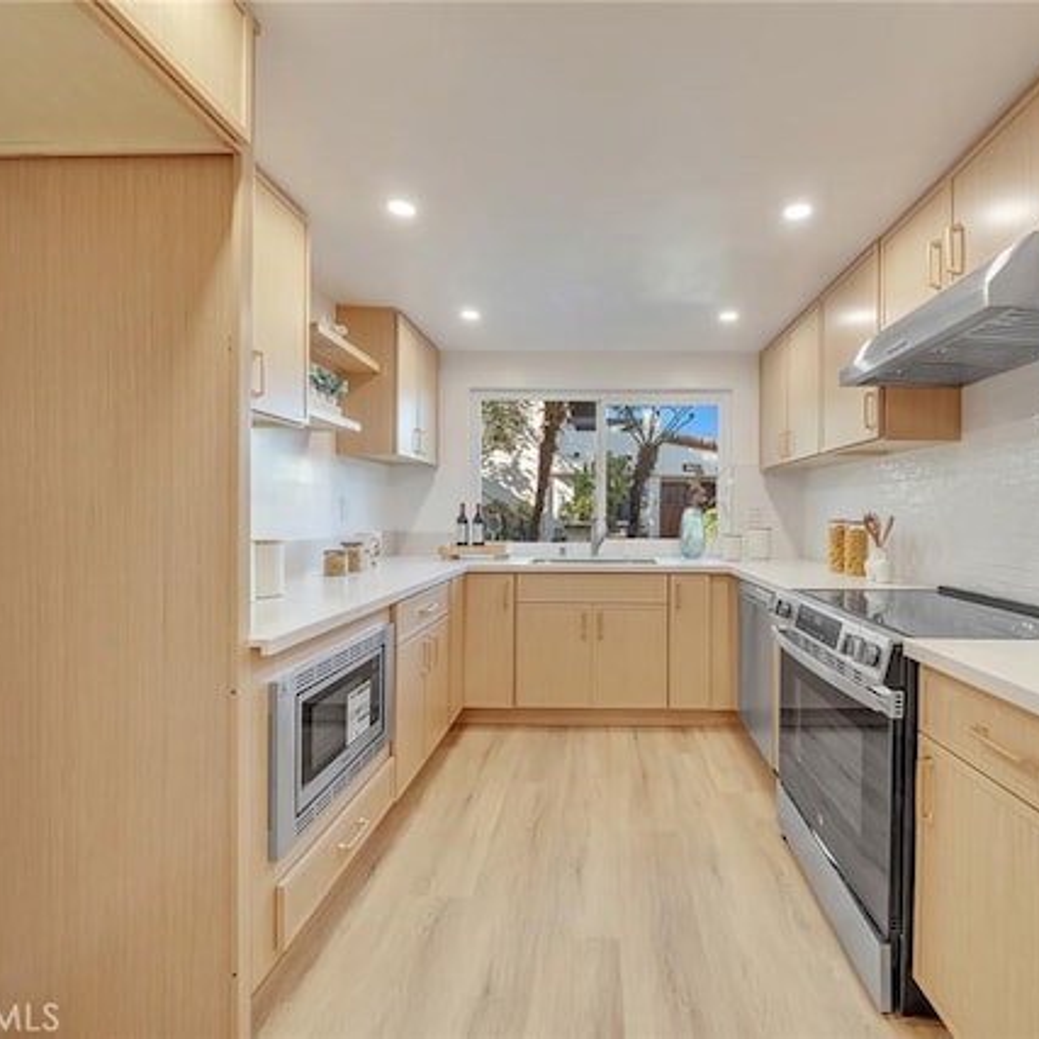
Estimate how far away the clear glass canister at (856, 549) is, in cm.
311.7
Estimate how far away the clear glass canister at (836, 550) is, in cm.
323.8
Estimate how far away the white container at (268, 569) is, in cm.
205.5
